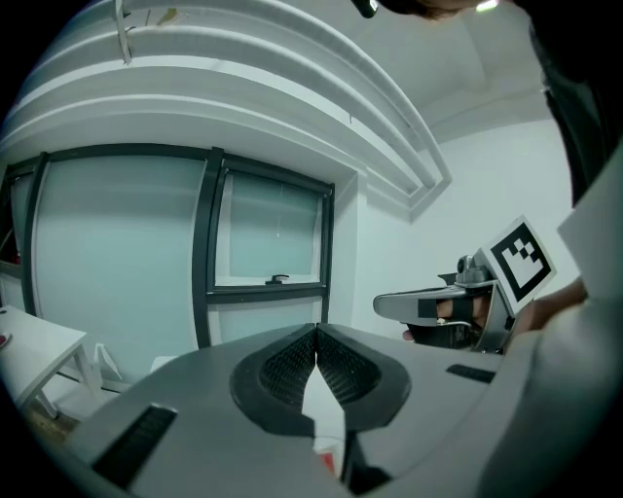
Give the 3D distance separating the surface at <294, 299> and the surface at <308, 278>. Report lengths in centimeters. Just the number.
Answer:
19.1
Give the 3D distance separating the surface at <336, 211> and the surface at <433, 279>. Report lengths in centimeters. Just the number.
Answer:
124.2
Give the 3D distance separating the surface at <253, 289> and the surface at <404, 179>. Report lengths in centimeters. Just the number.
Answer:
172.5
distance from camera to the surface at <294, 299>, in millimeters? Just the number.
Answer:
1078
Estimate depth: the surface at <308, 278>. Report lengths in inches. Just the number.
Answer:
45.1
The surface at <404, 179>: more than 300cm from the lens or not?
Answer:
No
